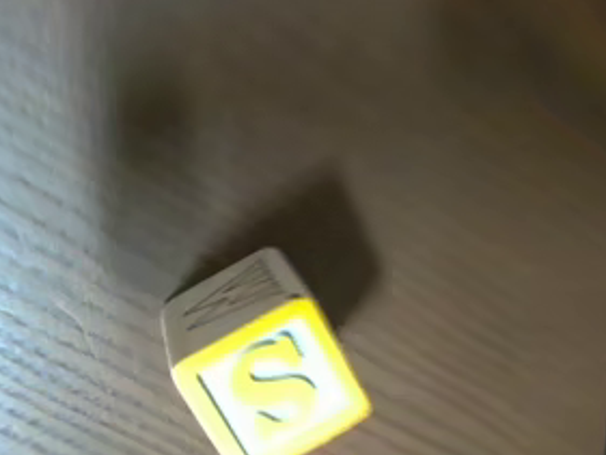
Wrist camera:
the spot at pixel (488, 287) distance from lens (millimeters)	175
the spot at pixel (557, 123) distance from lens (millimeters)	167
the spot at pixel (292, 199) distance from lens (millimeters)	155
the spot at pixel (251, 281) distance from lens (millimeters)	145
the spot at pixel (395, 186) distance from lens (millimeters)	161
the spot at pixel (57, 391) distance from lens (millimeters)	153
